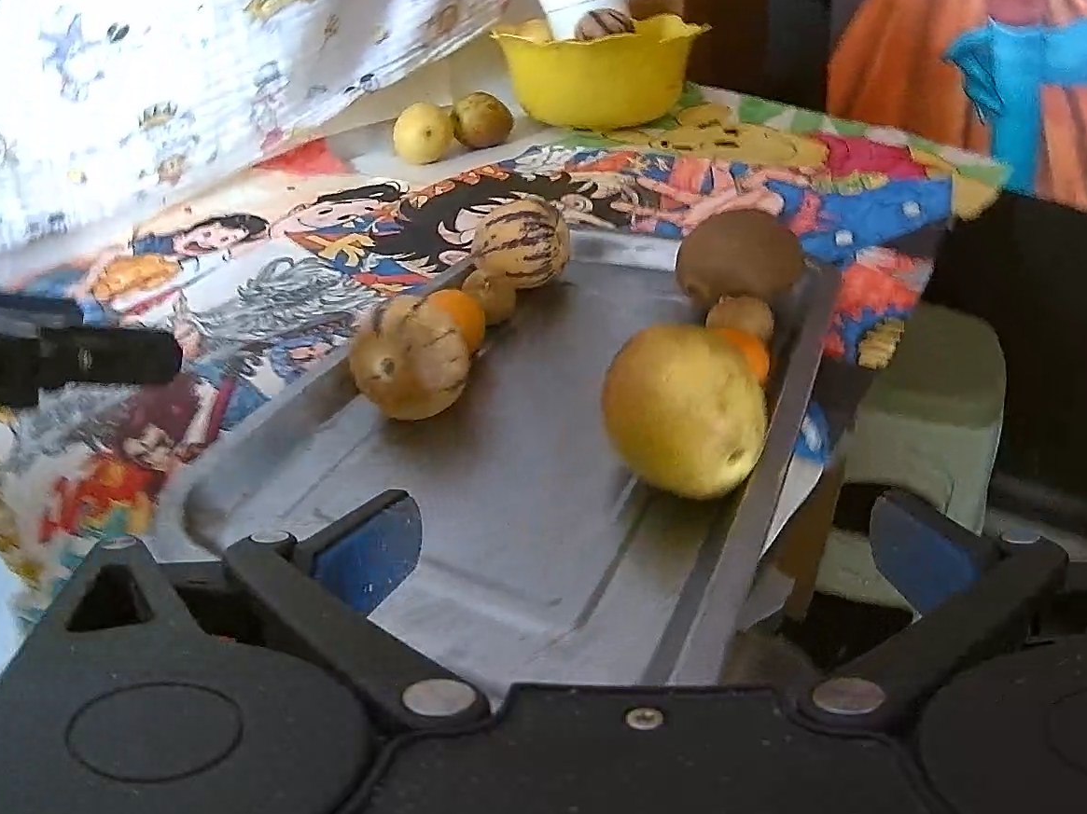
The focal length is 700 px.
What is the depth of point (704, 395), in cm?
20.7
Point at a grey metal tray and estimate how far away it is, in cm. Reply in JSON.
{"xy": [556, 572], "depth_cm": 20.5}
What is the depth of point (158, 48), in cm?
38.1
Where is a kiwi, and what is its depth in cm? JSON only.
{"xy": [743, 252], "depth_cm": 31.8}
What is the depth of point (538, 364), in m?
0.308
